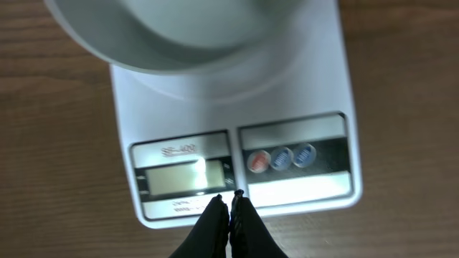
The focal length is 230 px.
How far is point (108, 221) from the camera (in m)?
0.18
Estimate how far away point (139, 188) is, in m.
0.16
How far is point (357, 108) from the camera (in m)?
0.16
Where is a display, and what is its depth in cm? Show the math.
Position in the image: (196, 175)
Edges: (149, 181), (222, 171)
Size in the image = sqrt((222 - 149)^2 + (181 - 171)^2) = 74 px
Actual size ≈ 5.0 cm
Depth = focal length * actual size / size in the image = 230 * 5.0 / 74 = 15.5 cm
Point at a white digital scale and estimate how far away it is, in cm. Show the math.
Position in the image: (246, 127)
Edges: (119, 135), (352, 100)
Size in the image = sqrt((352 - 119)^2 + (135 - 100)^2) = 236 px
Actual size ≈ 15.2 cm
Depth = focal length * actual size / size in the image = 230 * 15.2 / 236 = 14.8 cm
